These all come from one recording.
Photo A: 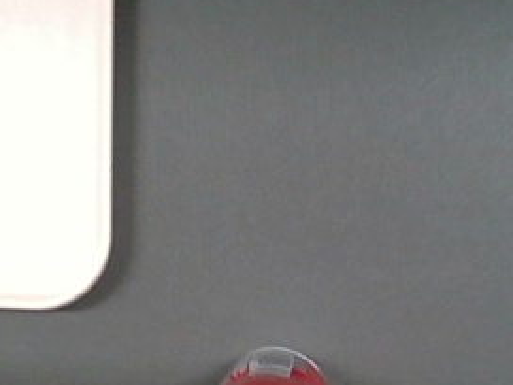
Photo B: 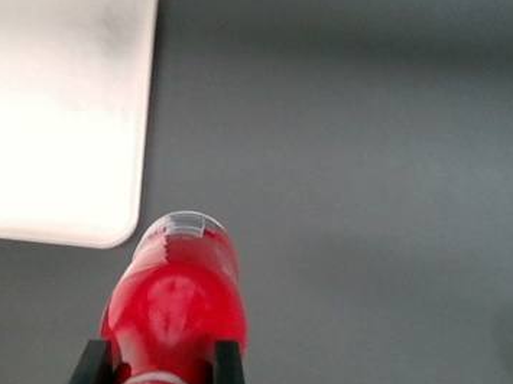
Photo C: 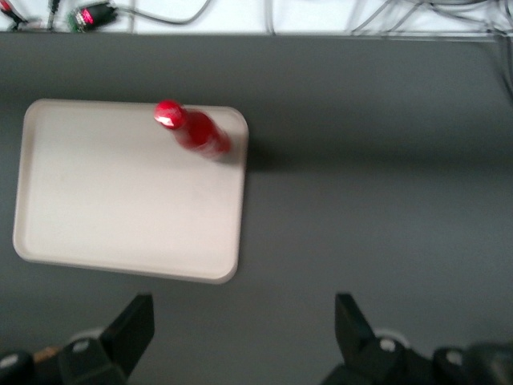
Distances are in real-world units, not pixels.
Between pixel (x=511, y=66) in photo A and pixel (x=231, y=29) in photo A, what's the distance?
Roughly 12.5 cm in a straight line.
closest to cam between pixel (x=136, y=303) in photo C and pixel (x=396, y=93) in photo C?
Pixel (x=136, y=303) in photo C is nearer.
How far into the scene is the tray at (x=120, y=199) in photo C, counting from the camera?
About 50.6 cm from the camera.
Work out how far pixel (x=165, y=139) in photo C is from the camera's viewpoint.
I'd estimate 50.3 cm.
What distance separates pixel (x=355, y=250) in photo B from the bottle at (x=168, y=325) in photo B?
Somewhere around 40.8 cm.
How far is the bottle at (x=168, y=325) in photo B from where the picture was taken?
I'd say 15.5 cm.
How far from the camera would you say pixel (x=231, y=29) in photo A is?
Close to 33.5 cm.
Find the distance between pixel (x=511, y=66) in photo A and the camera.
32.8 cm or so.
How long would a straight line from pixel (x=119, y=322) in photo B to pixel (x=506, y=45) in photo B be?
About 49.8 cm apart.
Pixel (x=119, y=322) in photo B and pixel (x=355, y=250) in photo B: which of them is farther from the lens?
Pixel (x=355, y=250) in photo B is farther.
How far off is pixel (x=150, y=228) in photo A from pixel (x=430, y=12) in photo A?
Just about 15.7 cm.
